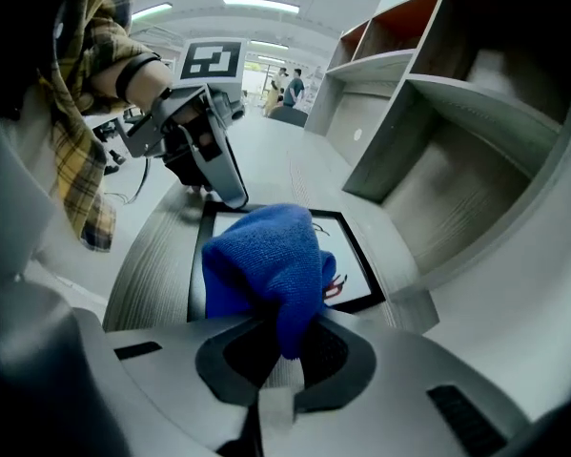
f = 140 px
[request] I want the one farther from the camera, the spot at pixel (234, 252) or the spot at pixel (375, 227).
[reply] the spot at pixel (375, 227)
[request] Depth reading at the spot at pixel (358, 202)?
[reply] about 31.1 cm
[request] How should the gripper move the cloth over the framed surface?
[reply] Keep a firm hold on the cloth and wipe with light, even pressure so the frame doesn't slide.
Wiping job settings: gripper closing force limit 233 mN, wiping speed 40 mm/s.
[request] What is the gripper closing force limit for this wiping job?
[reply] The gripper closing force limit is 233 mN.
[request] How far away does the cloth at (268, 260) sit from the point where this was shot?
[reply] about 8.8 cm
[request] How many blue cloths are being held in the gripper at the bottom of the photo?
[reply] Just one.
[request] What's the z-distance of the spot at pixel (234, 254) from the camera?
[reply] about 9.3 cm
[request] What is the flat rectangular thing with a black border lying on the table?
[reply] It looks like a framed picture or board with a white surface.
